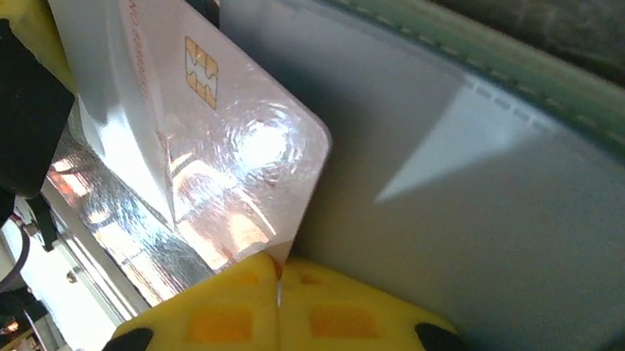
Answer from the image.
Estimate how much forward motion is left before the fingertips come level with the pinkish credit card located at (209,129). Measure in centimeters.
0.9 cm
Where is the opened card holder located at (450,185) relative to my fingertips, in my own frame?
[A] left by 2.4 cm / up by 3.7 cm / back by 1.9 cm
[B] right by 2.4 cm / up by 3.7 cm / back by 1.9 cm
[C] right by 2.4 cm / down by 3.7 cm / back by 1.9 cm
[D] left by 2.4 cm / down by 3.7 cm / back by 1.9 cm
[B] right by 2.4 cm / up by 3.7 cm / back by 1.9 cm
I need to point straight at the pinkish credit card located at (209,129). How much left/right, how much up/down?
[A] left by 1.5 cm / down by 3.2 cm
[B] left by 1.5 cm / up by 3.2 cm
[B] left by 1.5 cm / up by 3.2 cm
